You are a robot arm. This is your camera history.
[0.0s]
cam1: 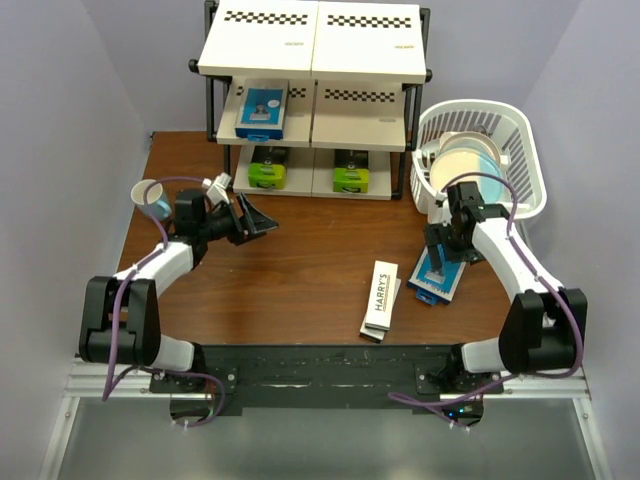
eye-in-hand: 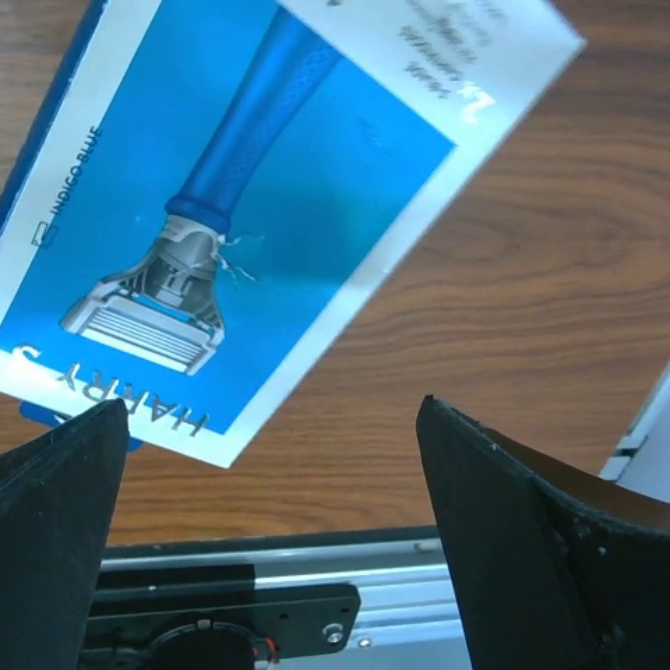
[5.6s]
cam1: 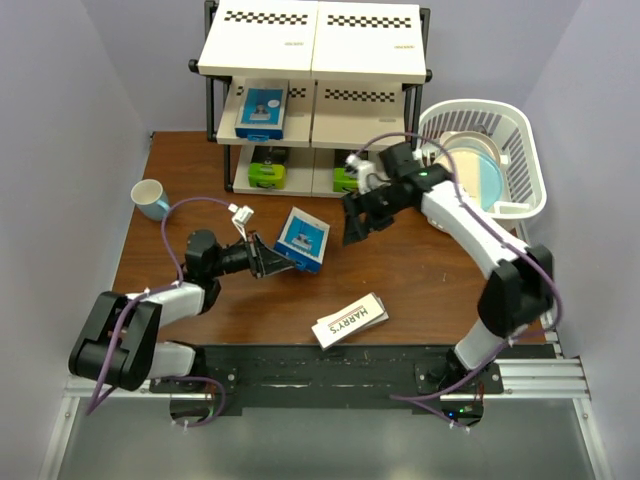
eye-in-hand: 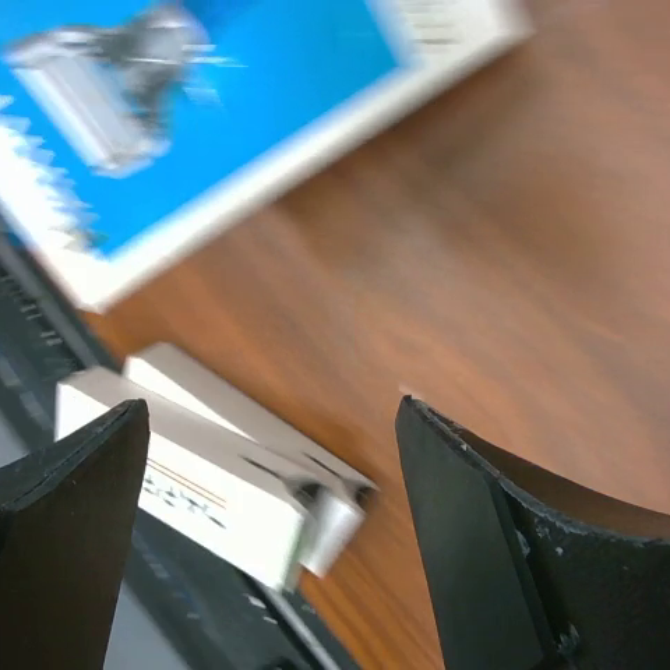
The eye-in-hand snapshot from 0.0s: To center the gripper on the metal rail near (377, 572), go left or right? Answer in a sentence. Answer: That's right.
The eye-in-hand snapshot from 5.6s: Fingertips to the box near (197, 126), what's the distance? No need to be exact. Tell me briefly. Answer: 10 centimetres away.
